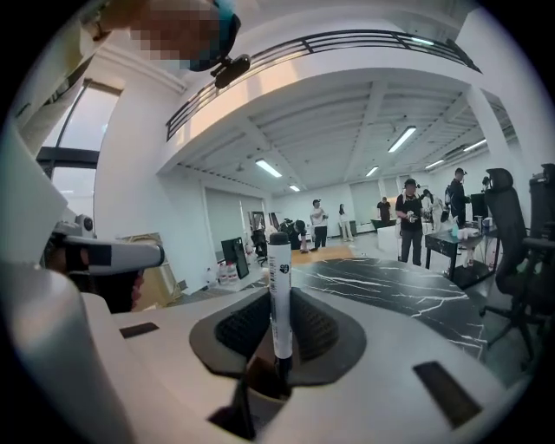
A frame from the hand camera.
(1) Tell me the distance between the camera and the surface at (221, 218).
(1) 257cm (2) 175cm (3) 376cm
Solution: 3
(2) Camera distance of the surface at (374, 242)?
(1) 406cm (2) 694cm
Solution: 1
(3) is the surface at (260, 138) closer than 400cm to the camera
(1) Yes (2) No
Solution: 1
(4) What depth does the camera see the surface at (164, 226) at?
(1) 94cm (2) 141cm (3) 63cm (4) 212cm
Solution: 4
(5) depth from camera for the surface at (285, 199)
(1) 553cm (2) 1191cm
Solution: 1
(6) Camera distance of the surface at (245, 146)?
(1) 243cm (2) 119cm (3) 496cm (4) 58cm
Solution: 1
